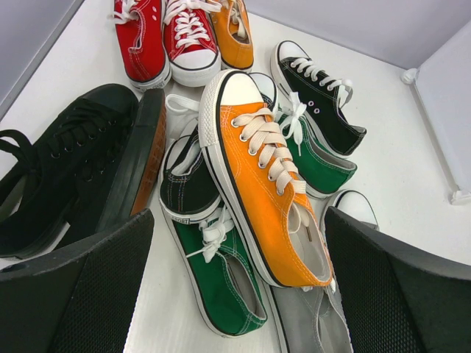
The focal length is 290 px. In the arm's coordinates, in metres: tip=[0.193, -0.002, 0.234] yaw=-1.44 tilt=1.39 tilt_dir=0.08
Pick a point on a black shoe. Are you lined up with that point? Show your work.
Black shoe: at (81, 162)
Going straight down, the gripper lands at: (185, 282)
Error right in the picture ≈ -0.132 m
Error up in the picture ≈ 0.115 m
Picture right, in the arm's axes = (cos(yaw), sin(yaw)) = (cos(-1.44), sin(-1.44)) = (0.130, -0.991)
Picture up, in the arm's axes = (-sin(yaw), cos(yaw)) = (0.991, 0.130)
Move = error right × picture right + error up × picture up = -0.132 × (0.130, -0.991) + 0.115 × (0.991, 0.130) = (0.097, 0.146) m
Goal = tip + move = (0.193, -0.002) + (0.097, 0.146) = (0.290, 0.144) m
Length of the move = √(0.097² + 0.146²) = 0.175 m
Lined up (within 0.02 m)? 0.175 ≥ 0.02, so no
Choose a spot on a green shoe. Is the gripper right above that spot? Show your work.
Green shoe: at (221, 287)
Going straight down, the gripper lands at: (185, 282)
Error right in the picture ≈ 0.034 m
Error up in the picture ≈ -0.011 m
Picture right, in the arm's axes = (cos(yaw), sin(yaw)) = (cos(-1.44), sin(-1.44)) = (0.130, -0.991)
Picture up, in the arm's axes = (-sin(yaw), cos(yaw)) = (0.991, 0.130)
Move = error right × picture right + error up × picture up = 0.034 × (0.130, -0.991) + (-0.011) × (0.991, 0.130) = (-0.006, -0.035) m
Goal = tip + move = (0.193, -0.002) + (-0.006, -0.035) = (0.187, -0.037) m
Length of the move = √((-0.006)² + (-0.035)²) = 0.036 m
Lined up (within 0.02 m)? 0.036 ≥ 0.02, so no
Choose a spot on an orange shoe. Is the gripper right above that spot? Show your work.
Orange shoe: at (265, 176)
Going straight down, the gripper lands at: (185, 282)
Error right in the picture ≈ 0.059 m
Error up in the picture ≈ 0.086 m
Picture right, in the arm's axes = (cos(yaw), sin(yaw)) = (cos(-1.44), sin(-1.44)) = (0.130, -0.991)
Picture up, in the arm's axes = (-sin(yaw), cos(yaw)) = (0.991, 0.130)
Move = error right × picture right + error up × picture up = 0.059 × (0.130, -0.991) + 0.086 × (0.991, 0.130) = (0.093, -0.047) m
Goal = tip + move = (0.193, -0.002) + (0.093, -0.047) = (0.286, -0.049) m
Length of the move = √(0.093² + (-0.047)²) = 0.104 m
Lined up (within 0.02 m)? 0.104 ≥ 0.02, so no
